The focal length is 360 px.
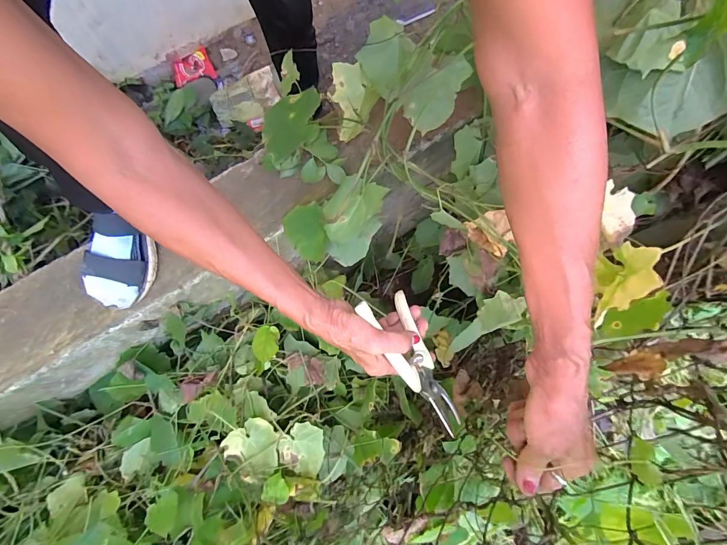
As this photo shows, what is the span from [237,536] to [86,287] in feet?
1.469

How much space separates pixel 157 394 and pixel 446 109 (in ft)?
2.329

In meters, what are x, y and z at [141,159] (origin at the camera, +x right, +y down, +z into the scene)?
(-0.164, -0.083, 0.265)

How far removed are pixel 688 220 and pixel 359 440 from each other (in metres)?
0.572

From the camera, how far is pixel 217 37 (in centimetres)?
106.6

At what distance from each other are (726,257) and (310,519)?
67.6 cm

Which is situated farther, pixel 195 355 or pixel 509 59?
pixel 195 355

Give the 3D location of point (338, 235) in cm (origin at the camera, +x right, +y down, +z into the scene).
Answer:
(-3.9, -5.9, 56.8)

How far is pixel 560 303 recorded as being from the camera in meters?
0.252

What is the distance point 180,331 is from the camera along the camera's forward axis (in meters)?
0.640

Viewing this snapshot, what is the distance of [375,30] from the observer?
1.734 ft

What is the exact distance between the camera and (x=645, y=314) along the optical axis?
1.249ft

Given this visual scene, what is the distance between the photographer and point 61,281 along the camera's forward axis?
0.581 meters

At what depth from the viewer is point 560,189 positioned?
0.226 metres

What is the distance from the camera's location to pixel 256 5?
59.6 centimetres

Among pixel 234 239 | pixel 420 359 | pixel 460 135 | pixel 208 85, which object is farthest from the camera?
pixel 208 85

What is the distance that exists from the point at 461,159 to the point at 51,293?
0.690m

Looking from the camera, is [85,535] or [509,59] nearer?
[509,59]

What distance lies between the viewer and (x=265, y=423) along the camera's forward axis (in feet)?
2.009

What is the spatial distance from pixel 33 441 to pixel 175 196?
0.644 m

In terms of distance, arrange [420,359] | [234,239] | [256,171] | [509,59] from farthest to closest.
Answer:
[256,171] → [420,359] → [234,239] → [509,59]

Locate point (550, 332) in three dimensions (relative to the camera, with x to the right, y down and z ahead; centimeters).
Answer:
(13.6, 4.4, 26.1)

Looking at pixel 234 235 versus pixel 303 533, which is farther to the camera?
pixel 303 533
